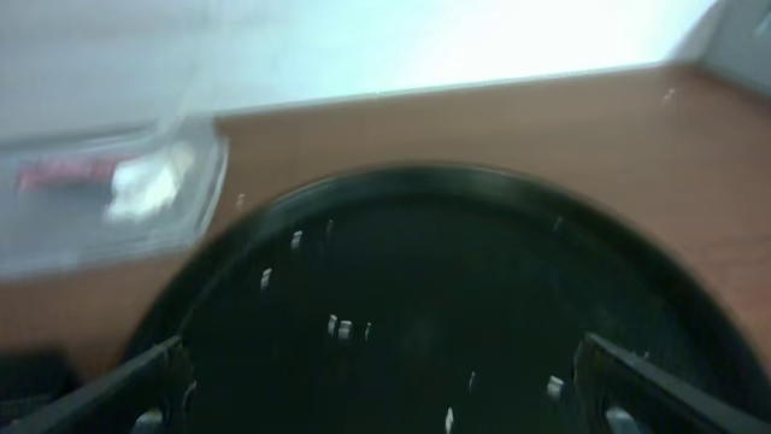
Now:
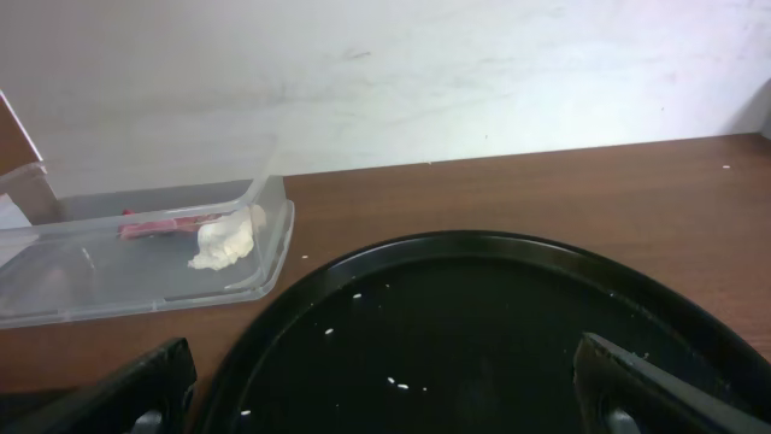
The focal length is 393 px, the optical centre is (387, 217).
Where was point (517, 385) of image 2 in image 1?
[461, 316]
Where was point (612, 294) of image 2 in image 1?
[556, 223]
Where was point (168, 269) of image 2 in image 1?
[82, 218]
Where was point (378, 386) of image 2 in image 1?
[319, 327]
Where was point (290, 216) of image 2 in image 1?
[223, 156]
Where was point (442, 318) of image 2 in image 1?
[387, 255]
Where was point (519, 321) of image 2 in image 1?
[465, 253]
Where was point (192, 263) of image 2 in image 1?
[108, 211]
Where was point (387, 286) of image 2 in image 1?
[330, 222]
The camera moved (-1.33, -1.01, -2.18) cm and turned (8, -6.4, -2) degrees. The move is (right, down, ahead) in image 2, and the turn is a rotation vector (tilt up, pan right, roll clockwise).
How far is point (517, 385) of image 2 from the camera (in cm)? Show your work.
Same point in image 1: (461, 316)
Lens distortion: small
Without the rotation = (461, 316) rotated by (-8, 6.4, 2) degrees = (508, 384)
Disparity in x = 508 - 517 = -9 px, too small to triangulate
Depth ≈ 26.7 cm
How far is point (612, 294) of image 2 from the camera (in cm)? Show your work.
Same point in image 1: (556, 223)
Lens distortion: small
Without the rotation = (556, 223) rotated by (-8, 6.4, 2) degrees = (612, 288)
Disparity in y = 288 - 294 = -6 px, too small to triangulate
Depth ≈ 33.0 cm
